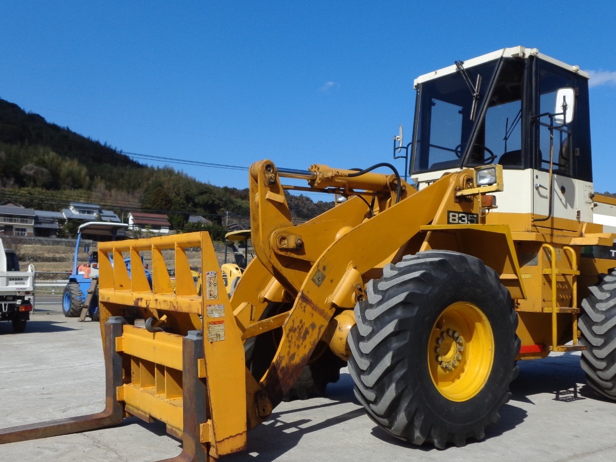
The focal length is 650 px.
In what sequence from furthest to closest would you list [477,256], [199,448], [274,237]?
[477,256] > [274,237] > [199,448]

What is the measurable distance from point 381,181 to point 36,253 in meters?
34.1

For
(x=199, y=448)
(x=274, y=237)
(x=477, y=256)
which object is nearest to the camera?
(x=199, y=448)

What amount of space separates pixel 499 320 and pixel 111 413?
3.22 m

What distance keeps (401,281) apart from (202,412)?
1630mm

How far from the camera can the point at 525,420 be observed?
5.73 metres

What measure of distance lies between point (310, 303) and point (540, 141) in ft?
11.2

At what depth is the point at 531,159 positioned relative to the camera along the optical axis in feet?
21.3

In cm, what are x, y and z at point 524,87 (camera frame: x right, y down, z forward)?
(219, -145, 657)

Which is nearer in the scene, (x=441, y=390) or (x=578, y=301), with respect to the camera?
(x=441, y=390)

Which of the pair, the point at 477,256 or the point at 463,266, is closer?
the point at 463,266

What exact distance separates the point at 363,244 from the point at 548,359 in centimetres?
664

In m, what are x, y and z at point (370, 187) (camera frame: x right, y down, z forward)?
(0.55, -0.38, 5.62)

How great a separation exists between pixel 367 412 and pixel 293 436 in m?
0.81

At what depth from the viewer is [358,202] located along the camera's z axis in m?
5.68

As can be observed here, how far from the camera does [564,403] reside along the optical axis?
6.54m

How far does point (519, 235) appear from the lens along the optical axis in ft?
20.4

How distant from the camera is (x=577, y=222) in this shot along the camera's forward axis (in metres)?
6.98

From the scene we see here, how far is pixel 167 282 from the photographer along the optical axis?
4.72 meters

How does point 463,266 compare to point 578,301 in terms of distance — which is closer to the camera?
point 463,266

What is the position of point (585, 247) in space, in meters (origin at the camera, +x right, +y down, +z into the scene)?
(2.90, 0.17, 6.73)

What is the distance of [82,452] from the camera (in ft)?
15.2

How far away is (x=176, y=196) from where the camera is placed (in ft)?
229
